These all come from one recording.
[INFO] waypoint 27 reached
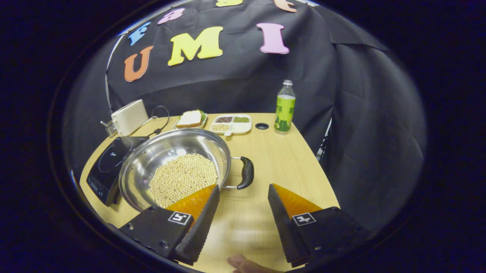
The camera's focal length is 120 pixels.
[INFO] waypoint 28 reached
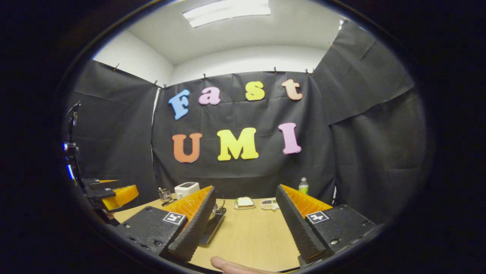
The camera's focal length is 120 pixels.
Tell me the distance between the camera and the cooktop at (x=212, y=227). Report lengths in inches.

The range from the camera to the cooktop at (x=212, y=227) is 15.9 inches.

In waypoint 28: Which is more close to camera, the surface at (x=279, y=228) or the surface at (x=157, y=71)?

From the camera's viewpoint, the closer of the surface at (x=279, y=228) and the surface at (x=157, y=71) is the surface at (x=279, y=228).

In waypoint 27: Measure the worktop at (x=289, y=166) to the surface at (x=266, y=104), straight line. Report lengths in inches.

Measured in 3D, the distance from the worktop at (x=289, y=166) to the surface at (x=266, y=104) is 20.8 inches.

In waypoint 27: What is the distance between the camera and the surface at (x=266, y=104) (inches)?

The surface at (x=266, y=104) has a depth from the camera of 27.9 inches.

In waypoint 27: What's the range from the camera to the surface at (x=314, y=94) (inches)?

Along the camera's viewing axis, the surface at (x=314, y=94) is 23.9 inches out.

